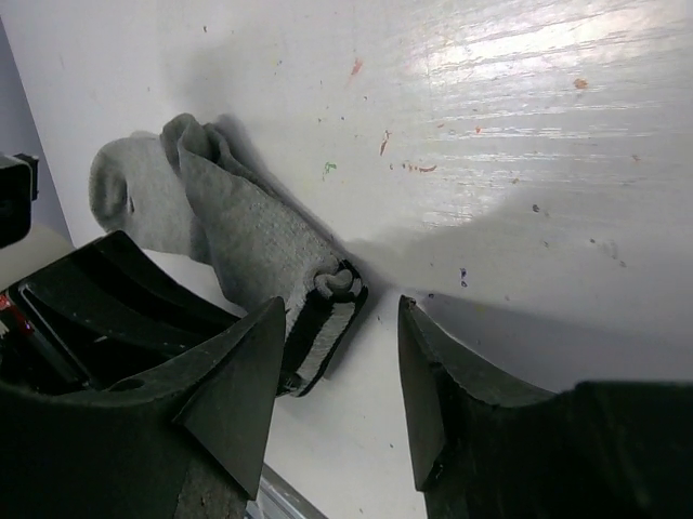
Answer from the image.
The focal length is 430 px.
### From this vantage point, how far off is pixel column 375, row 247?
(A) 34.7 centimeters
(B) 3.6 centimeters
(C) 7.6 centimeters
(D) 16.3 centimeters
(D) 16.3 centimeters

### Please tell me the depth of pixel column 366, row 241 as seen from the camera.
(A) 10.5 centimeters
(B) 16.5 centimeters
(B) 16.5 centimeters

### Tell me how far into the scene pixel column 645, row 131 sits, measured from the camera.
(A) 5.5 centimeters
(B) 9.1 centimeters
(B) 9.1 centimeters

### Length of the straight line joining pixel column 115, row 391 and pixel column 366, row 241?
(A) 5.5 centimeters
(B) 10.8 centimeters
(B) 10.8 centimeters

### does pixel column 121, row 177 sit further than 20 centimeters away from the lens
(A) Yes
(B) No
(A) Yes

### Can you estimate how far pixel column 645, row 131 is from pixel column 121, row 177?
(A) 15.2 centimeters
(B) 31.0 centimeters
(B) 31.0 centimeters

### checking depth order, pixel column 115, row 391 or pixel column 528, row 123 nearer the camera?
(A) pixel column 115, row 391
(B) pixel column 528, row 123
(A) pixel column 115, row 391

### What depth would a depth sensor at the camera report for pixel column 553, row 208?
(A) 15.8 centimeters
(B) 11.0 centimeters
(B) 11.0 centimeters

